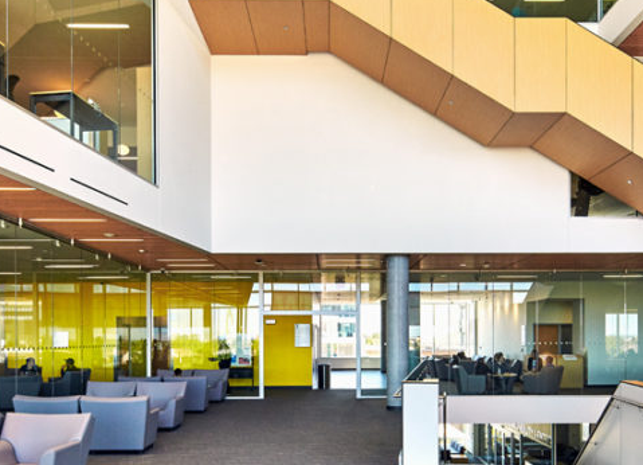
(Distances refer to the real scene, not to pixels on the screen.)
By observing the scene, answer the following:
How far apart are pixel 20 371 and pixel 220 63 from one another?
7.27 metres

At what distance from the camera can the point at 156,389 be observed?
40.8ft

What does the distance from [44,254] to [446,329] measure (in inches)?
381

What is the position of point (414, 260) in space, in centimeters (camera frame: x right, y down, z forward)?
(204, 61, 1540)

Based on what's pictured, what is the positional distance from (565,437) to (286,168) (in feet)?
39.5

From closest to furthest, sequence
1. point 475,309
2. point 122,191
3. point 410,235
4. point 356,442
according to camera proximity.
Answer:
point 122,191
point 356,442
point 410,235
point 475,309

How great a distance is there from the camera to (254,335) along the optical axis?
1721 centimetres

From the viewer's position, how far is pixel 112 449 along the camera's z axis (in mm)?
9893

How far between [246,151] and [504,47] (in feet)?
17.7

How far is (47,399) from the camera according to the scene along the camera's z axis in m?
9.52

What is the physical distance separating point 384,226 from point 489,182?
2314 mm

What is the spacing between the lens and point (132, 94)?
9951 mm

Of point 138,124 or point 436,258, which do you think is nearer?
point 138,124

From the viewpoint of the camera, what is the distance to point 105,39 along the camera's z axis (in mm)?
9347

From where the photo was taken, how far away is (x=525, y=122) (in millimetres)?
12527

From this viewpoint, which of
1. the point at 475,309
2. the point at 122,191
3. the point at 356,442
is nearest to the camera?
the point at 122,191

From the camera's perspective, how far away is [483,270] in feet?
56.0

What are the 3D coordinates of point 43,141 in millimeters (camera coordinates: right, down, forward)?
(-2794, -910, 7130)

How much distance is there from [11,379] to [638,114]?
34.8 feet

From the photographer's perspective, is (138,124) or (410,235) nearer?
(138,124)

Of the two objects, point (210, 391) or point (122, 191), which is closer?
point (122, 191)

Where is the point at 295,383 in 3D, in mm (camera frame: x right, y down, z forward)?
(-644, 3838, 17765)

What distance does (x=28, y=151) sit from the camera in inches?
269
